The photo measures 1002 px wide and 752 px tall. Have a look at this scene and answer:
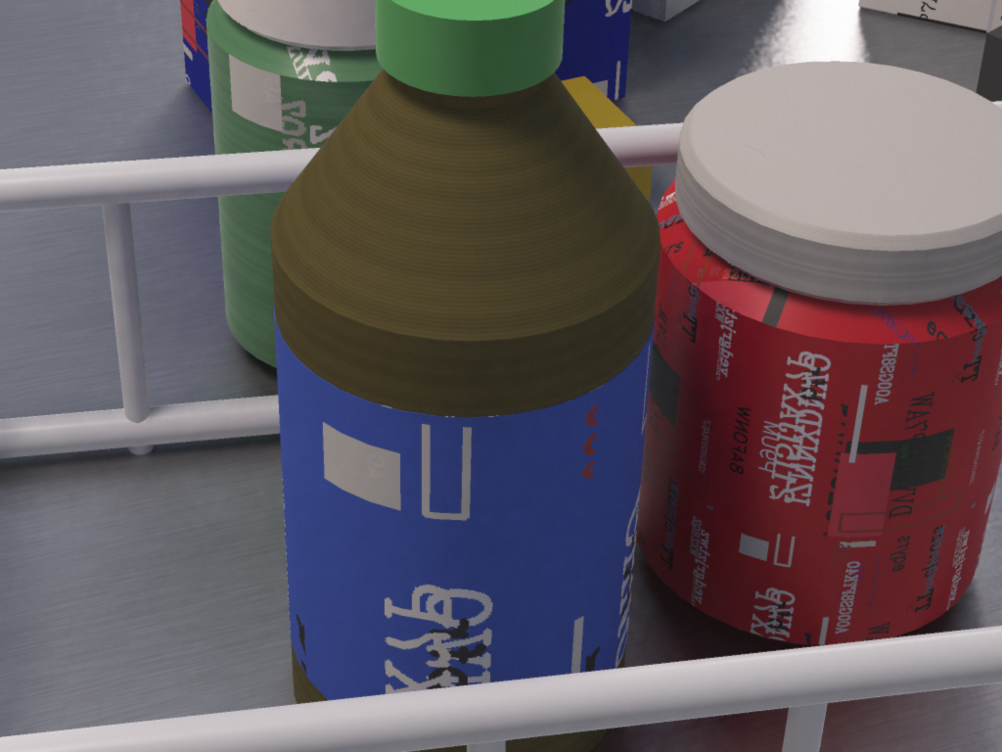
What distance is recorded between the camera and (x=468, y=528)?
13.49 inches

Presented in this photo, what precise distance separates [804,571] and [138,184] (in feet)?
0.52

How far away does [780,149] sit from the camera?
0.38 meters

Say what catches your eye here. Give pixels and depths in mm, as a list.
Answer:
- jar (827, 352): 368 mm

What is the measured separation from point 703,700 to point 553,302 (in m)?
0.07

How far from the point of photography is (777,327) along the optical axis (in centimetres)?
36.8

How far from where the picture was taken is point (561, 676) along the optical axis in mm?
306

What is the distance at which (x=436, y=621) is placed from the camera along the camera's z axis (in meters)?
0.36

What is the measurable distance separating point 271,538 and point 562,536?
109mm

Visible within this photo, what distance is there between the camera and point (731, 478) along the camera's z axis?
393 millimetres

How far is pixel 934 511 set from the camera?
39.5cm

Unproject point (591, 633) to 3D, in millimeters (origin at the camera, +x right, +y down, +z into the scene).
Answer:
(17, 47, 372)

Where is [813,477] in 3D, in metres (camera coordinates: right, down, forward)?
(0.059, 0.019, 0.385)

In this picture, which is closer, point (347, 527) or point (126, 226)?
point (347, 527)

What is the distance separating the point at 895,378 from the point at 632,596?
0.284 ft

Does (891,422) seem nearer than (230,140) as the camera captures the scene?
Yes

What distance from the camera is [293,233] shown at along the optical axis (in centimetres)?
33.5

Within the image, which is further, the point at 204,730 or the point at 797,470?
the point at 797,470
